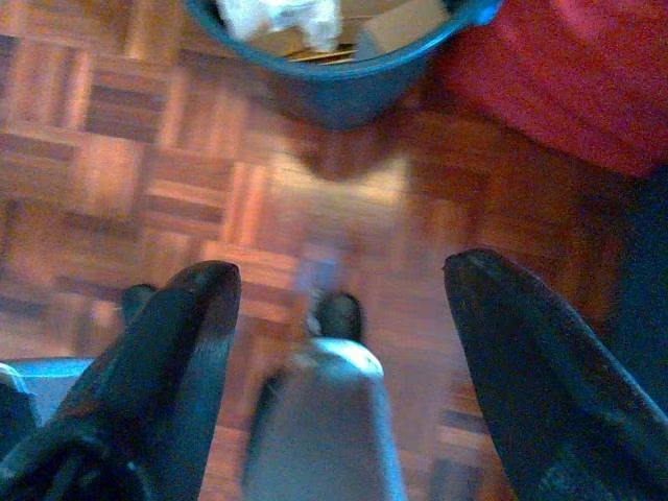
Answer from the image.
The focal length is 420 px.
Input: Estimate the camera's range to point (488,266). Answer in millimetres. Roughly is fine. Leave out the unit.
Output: 84
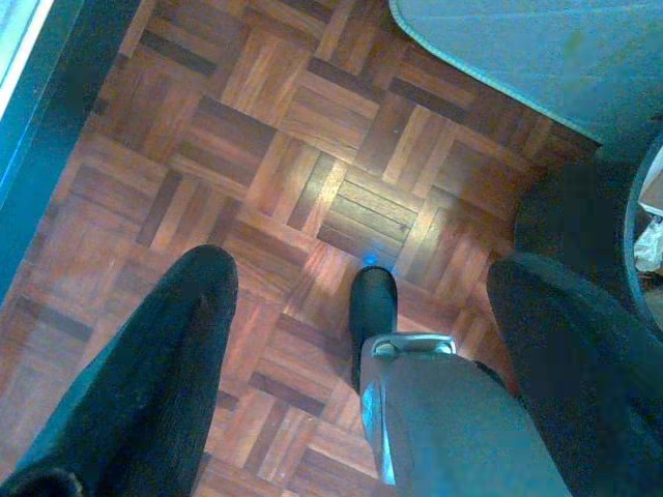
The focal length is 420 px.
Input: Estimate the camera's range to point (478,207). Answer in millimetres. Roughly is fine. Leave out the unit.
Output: 640
